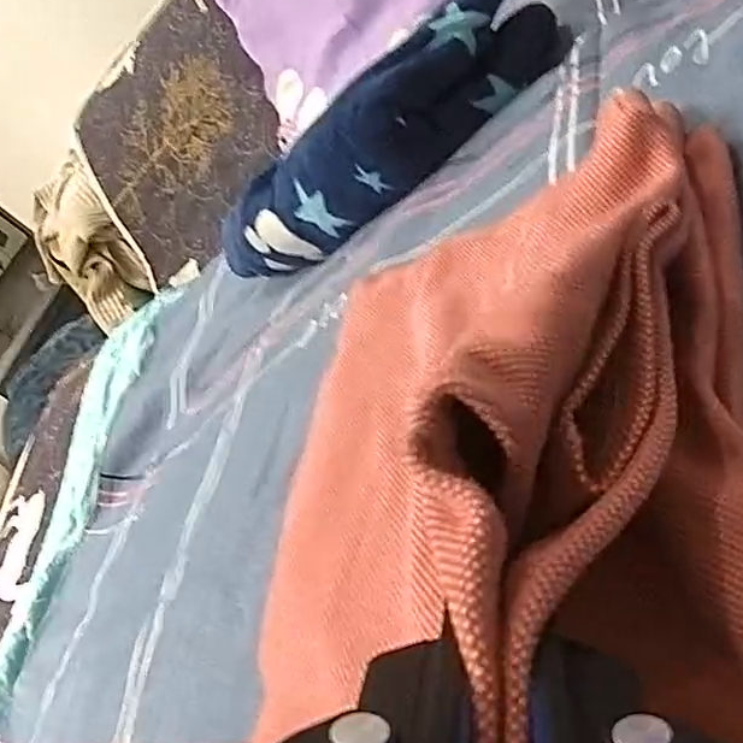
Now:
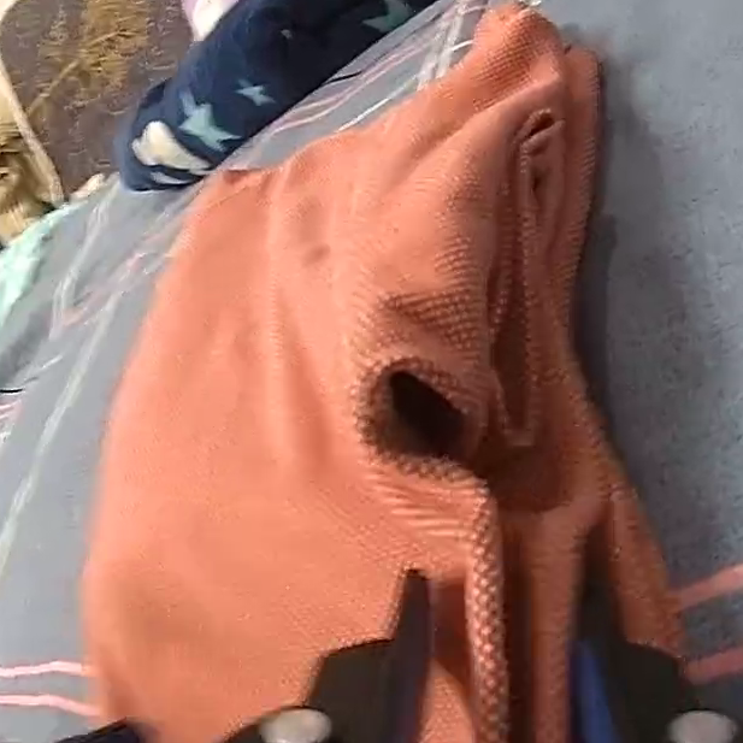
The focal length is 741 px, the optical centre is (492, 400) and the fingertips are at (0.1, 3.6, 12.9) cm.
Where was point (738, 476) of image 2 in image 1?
out of view
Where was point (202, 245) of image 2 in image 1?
[352, 342]
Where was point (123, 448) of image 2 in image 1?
[284, 540]
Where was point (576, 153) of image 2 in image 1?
[720, 239]
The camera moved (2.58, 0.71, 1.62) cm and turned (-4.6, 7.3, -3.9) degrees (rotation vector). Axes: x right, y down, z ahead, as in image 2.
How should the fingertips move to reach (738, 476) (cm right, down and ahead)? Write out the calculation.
Same point in image 1: out of view, so can't triangulate
Estimated depth: about 12.0 cm
Right of the camera: about 4.2 cm
Down from the camera: about 1.3 cm
From the fingertips = (right, down, depth) - fingertips = (4.2, 1.3, 12.0) - (0.1, 3.6, 12.9) = (4.1, -2.3, -0.9) cm
If I closed now, would that point be between the fingertips? no
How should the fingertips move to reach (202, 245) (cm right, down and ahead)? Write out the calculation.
Same point in image 1: (352, 342)
Lens distortion: too large to triangulate
Estimated depth: about 28.2 cm
Right of the camera: about -11.8 cm
Down from the camera: about -6.4 cm
From the fingertips = (right, down, depth) - fingertips = (-11.8, -6.4, 28.2) - (0.1, 3.6, 12.9) = (-11.9, -10.0, 15.3) cm
If I closed now, would that point be between the fingertips? no
